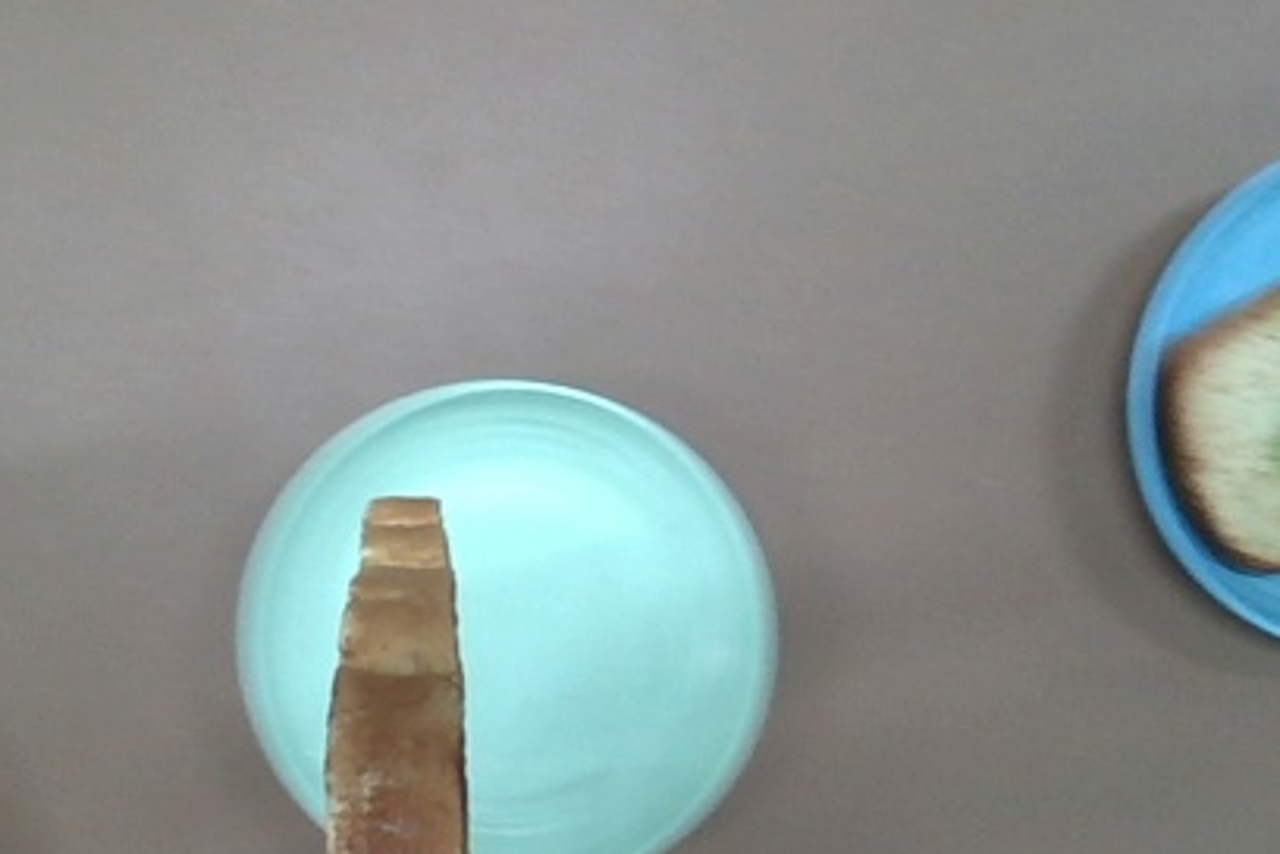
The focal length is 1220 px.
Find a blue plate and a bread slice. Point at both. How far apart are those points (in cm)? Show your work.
Blue plate: pixel (1262, 233), depth ~ 45.4 cm
Bread slice: pixel (1240, 375), depth ~ 44.8 cm
Offset across the image ~ 5.5 cm
Depth offset = 45.4 - 44.8 = 0.6 cm
Straight-line distance = sqrt(offset across the image**2 + depth offset**2) = sqrt(5.5**2 + 0.6**2) = 5.5 cm
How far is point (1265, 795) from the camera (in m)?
0.486
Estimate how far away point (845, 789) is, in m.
0.488
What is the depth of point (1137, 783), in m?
0.486
